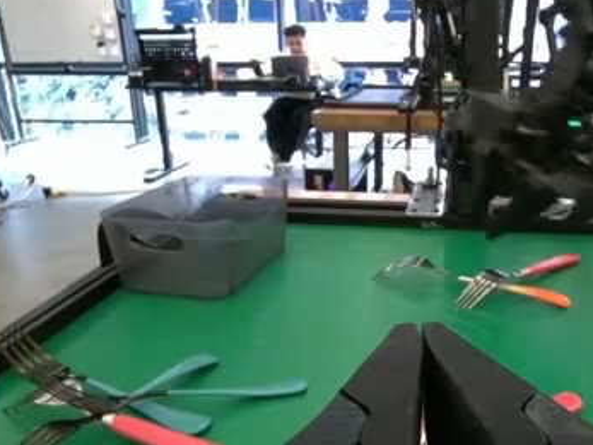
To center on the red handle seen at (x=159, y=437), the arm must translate left.
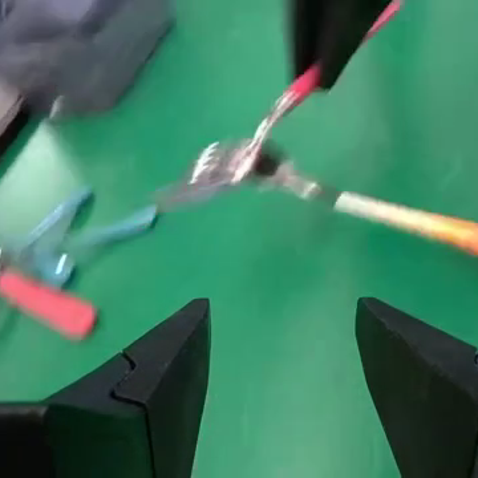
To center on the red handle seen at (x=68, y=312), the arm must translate left.
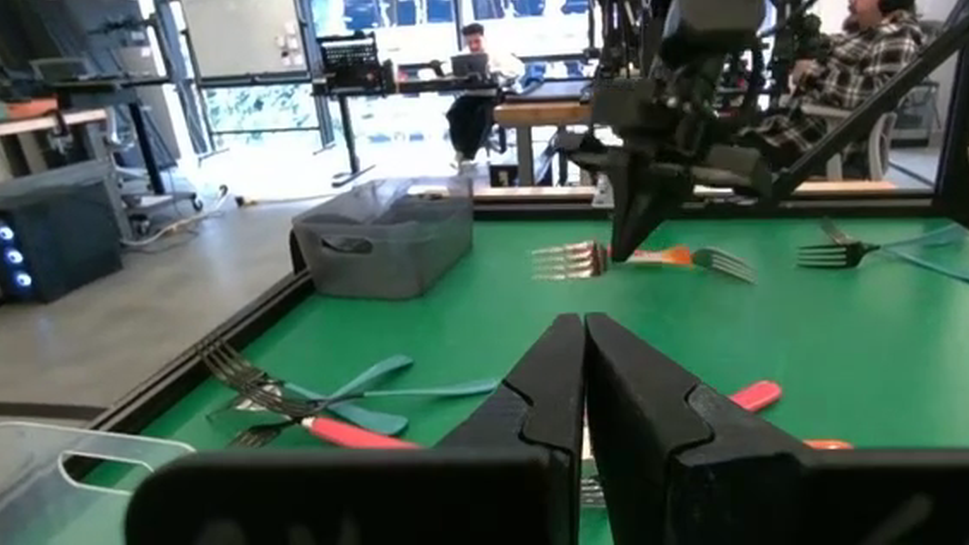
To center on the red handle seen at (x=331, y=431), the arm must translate left.
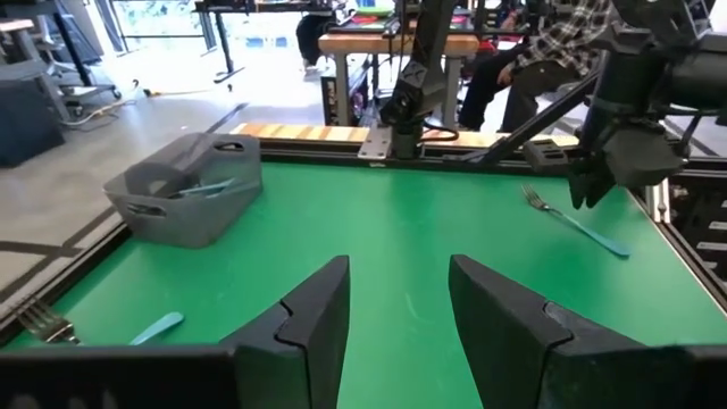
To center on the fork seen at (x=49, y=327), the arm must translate left.
